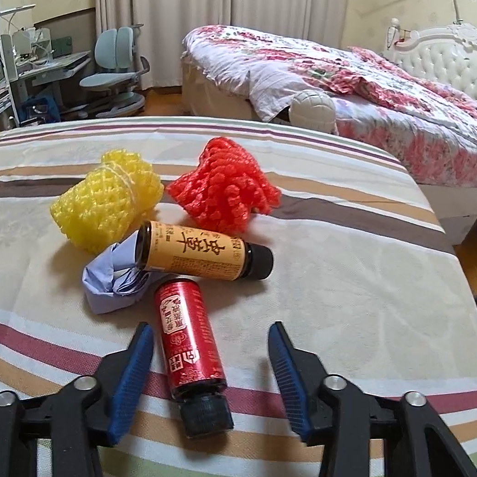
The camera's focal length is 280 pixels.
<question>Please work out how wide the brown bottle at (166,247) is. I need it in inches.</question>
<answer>0.9 in</answer>
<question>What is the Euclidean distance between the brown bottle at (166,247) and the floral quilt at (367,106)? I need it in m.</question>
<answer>0.635 m</answer>
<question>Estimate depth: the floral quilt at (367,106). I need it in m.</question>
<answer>0.504 m</answer>
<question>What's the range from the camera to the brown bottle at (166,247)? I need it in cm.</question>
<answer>12.1 cm</answer>
